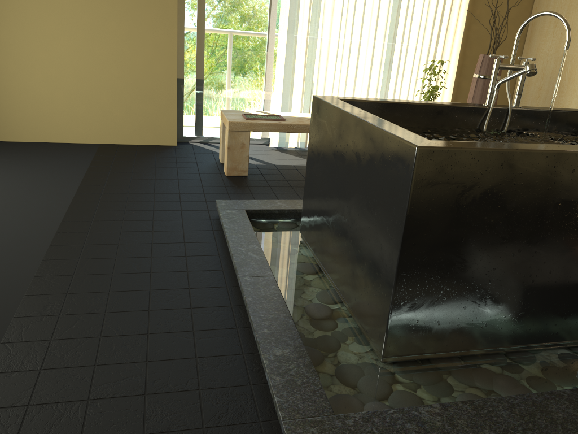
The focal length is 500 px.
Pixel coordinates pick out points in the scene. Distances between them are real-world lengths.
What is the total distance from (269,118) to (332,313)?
2.04 m

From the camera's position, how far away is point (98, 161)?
3728 mm

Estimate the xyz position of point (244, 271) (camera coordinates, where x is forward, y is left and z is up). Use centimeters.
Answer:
(206, 18, -26)

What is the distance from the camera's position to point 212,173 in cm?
368

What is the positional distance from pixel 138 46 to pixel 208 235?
2.23 m

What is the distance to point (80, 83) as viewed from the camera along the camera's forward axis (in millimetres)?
4065

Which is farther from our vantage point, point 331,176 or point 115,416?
point 331,176

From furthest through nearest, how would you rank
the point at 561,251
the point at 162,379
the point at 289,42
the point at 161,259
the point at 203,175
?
1. the point at 289,42
2. the point at 203,175
3. the point at 161,259
4. the point at 561,251
5. the point at 162,379

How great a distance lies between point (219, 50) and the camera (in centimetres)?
438

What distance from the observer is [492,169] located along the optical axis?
148cm

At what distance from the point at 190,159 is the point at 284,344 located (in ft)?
8.71

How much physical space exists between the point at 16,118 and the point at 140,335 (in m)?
3.10

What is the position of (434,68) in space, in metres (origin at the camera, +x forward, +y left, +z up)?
(3.97, -1.16, 1.12)

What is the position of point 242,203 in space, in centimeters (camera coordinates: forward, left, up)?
(286, 26, 3)

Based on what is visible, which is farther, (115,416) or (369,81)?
(369,81)

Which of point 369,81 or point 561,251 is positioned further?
point 369,81

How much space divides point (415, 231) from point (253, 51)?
3.38m

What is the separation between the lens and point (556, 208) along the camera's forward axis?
1.59 m

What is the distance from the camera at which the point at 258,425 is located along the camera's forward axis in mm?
1377

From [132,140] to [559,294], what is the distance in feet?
11.7

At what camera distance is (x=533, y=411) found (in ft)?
4.59

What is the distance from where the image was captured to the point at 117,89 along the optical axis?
4.14 meters

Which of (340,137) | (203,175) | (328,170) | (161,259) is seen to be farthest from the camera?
(203,175)
